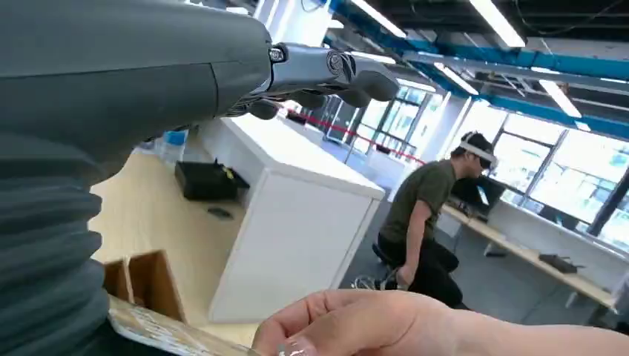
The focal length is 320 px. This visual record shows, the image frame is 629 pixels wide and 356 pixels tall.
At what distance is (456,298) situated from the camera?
1.688 m

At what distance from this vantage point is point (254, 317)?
1.652ft
